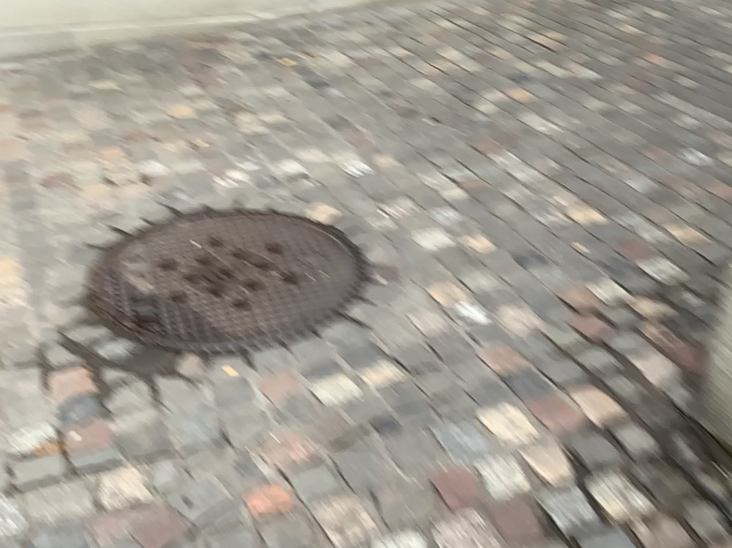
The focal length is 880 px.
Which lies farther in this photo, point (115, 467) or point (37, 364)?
point (37, 364)

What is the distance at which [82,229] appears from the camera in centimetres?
260

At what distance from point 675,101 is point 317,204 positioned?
1.67 meters

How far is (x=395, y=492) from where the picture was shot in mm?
1732

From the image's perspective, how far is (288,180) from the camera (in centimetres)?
291

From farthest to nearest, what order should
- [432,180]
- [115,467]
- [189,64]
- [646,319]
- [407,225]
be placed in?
[189,64] → [432,180] → [407,225] → [646,319] → [115,467]

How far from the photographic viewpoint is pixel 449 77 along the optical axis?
3.74m

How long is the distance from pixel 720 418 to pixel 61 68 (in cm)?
314

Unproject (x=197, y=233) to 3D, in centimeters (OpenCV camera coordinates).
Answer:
(-50, -12, 260)

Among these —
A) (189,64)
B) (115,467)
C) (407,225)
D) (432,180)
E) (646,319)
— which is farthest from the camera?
(189,64)

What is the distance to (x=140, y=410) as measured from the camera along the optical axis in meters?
1.91

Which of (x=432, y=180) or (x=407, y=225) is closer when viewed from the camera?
(x=407, y=225)

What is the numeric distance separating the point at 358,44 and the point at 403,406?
254 cm

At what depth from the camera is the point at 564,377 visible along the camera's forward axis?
2044mm

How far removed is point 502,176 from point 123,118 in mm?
1476

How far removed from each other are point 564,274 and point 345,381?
0.76 meters

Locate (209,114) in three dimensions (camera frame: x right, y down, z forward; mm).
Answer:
(-606, -622, 3396)

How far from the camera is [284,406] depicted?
1.94 metres

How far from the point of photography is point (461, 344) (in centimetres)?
214

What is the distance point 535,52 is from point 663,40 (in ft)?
2.25

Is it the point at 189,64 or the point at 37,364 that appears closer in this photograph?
the point at 37,364

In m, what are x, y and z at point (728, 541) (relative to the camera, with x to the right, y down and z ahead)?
(0.68, 0.50, 1.66)

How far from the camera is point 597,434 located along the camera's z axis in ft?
6.18
